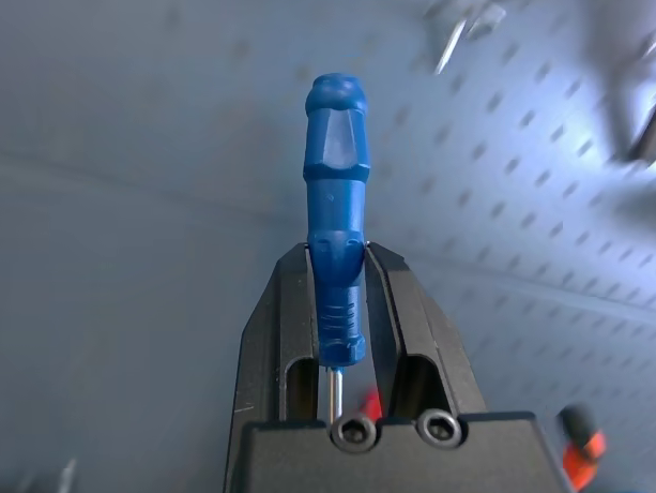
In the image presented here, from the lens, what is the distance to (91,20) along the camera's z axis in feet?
0.419

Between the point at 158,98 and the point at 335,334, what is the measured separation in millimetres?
97

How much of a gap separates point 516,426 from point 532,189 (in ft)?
0.576

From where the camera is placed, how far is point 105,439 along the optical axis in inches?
6.49

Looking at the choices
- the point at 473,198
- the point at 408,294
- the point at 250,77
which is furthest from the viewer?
the point at 473,198

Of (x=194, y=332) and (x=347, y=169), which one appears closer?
(x=347, y=169)

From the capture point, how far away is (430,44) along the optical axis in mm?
170

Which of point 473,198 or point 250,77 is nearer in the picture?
point 250,77

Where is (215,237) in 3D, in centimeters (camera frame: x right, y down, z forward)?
(-4.3, -0.3, 16.1)

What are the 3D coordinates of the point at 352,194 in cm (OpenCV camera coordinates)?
(0.7, -1.5, 12.6)

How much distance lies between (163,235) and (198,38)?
0.069m

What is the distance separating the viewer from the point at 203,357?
0.172 metres

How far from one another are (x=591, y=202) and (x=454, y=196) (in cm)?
9.2

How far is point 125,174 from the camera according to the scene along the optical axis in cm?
14.3

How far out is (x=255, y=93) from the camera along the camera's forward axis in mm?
152

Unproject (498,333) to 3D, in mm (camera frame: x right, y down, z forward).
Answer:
(93, 48, 231)

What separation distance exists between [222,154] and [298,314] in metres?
0.084

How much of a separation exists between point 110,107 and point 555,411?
0.962 ft

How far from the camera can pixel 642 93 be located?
218 millimetres

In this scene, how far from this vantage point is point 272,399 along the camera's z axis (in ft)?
0.241

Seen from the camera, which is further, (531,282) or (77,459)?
(531,282)

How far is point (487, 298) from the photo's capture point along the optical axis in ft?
0.724

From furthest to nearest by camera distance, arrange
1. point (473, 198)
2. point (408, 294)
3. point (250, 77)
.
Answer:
point (473, 198), point (250, 77), point (408, 294)
